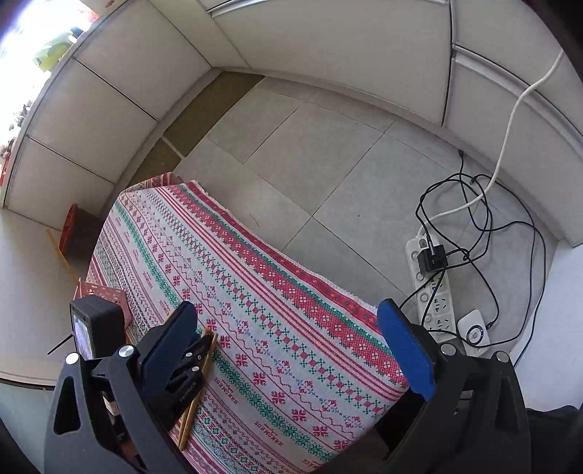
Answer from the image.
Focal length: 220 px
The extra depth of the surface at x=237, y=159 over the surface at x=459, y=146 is 0.29 m.
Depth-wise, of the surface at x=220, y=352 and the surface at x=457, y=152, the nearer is the surface at x=220, y=352.
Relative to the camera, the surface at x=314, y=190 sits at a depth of 0.53 m.
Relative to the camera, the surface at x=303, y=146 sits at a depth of 0.58 m.
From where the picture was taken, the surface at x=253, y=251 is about 0.26 m away.
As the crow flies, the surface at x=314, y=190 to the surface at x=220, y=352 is 0.42 m.
